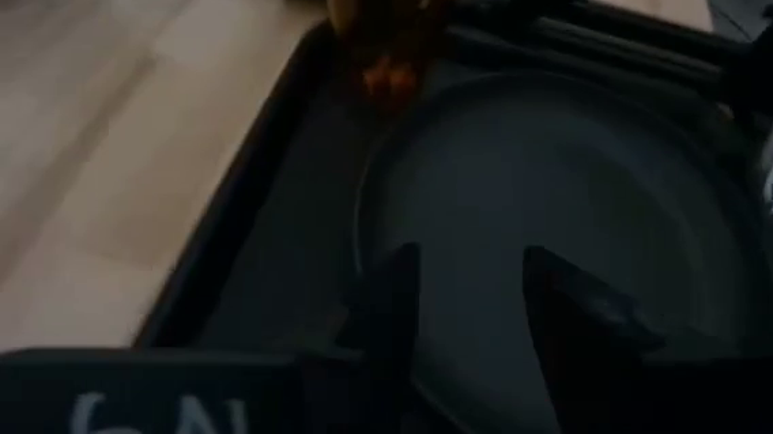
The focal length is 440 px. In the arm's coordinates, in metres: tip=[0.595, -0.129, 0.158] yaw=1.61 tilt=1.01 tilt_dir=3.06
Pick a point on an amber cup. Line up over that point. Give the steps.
Amber cup: pixel (393, 6)
Going straight down, the gripper lands at: (406, 398)
Gap right in the picture ≈ -0.028 m
Gap up in the picture ≈ 0.198 m
Picture right, in the arm's axes = (cos(yaw), sin(yaw)) = (cos(1.61), sin(1.61)) = (-0.039, 0.999)
Picture up, in the arm's axes = (-sin(yaw), cos(yaw)) = (-0.999, -0.039)
Move = gap right · picture right + gap up · picture up = -0.028 · (-0.039, 0.999) + 0.198 · (-0.999, -0.039) = (-0.197, -0.036) m
Target = tip + move = (0.595, -0.129) + (-0.197, -0.036) = (0.398, -0.165) m
Length of the move = √((-0.197)² + (-0.036)²) = 0.200 m
Lined up before moving (within 0.02 m)? 0.200 ≥ 0.02, so no
